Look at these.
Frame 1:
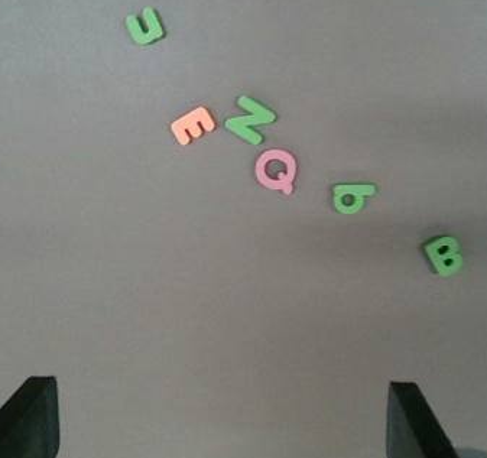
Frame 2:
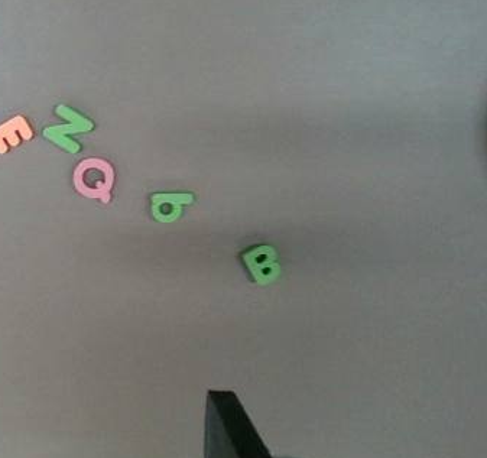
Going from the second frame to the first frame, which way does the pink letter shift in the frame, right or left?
Right.
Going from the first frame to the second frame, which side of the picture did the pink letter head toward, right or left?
Left.
